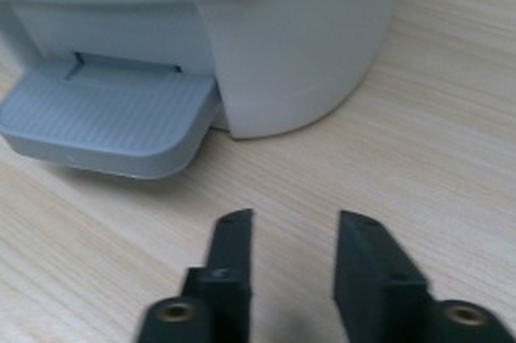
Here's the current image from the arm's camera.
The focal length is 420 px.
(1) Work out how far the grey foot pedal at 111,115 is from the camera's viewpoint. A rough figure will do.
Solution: roughly 13 centimetres
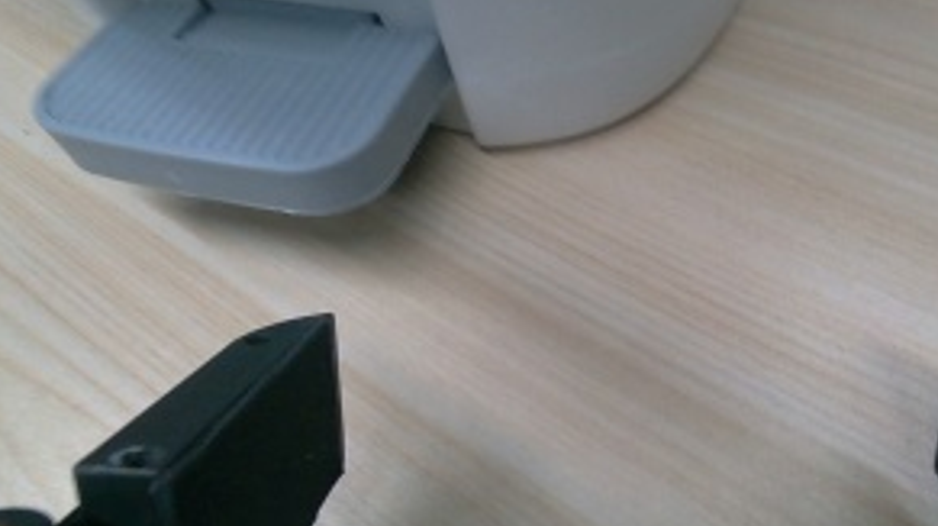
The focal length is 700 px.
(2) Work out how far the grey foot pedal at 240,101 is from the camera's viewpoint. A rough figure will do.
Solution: roughly 12 centimetres
